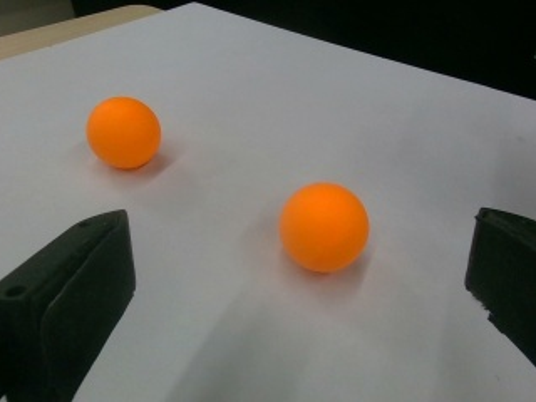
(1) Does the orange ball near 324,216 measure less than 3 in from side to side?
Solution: yes
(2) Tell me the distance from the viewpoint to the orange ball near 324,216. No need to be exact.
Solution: approx. 6 in
